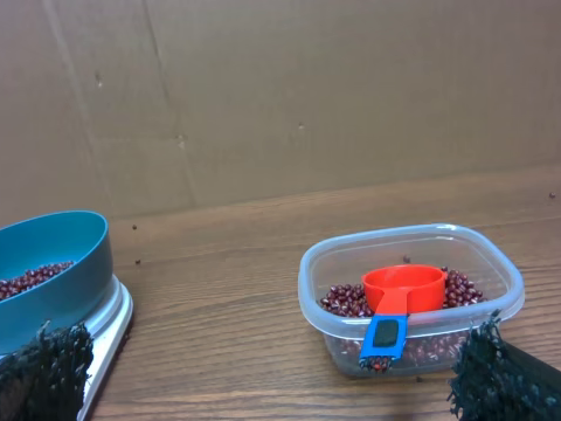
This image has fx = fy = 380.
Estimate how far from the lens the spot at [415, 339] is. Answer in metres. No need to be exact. About 0.26 m.
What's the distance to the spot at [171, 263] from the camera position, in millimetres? Approximately 491 mm.
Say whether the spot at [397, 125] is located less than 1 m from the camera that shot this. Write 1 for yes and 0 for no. 1
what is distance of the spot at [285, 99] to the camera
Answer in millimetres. The spot at [285, 99] sits about 566 mm away.
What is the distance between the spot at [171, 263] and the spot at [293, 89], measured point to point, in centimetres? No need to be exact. Estimated: 30 cm.
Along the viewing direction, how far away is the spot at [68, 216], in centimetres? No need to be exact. 42 cm, roughly.
